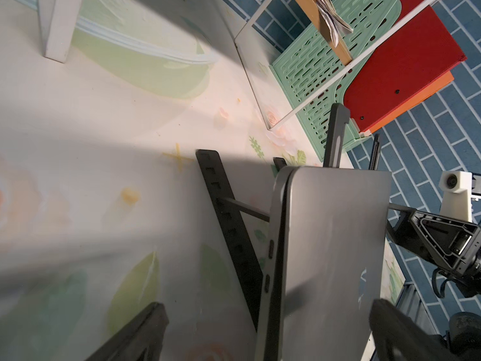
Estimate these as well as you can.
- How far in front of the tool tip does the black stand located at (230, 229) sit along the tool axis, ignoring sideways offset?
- 4.4 inches
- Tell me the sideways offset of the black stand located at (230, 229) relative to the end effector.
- 1.5 inches left
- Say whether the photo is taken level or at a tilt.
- At a tilt
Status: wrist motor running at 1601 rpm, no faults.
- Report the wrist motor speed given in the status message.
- The wrist motor is running at 1601 rpm.
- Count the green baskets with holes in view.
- One
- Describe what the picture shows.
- A silver laptop-like device rests against a black stand on a pale, leaf-patterned surface, with a green basket, red and orange items, a robotic arm and a blue tiled wall behind it.
